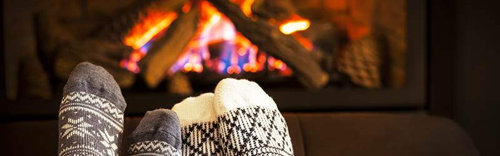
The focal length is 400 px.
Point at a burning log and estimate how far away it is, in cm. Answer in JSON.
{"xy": [169, 48], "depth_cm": 133.6}
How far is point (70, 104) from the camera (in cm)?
75.6
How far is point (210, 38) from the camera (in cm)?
144.7
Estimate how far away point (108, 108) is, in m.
0.792
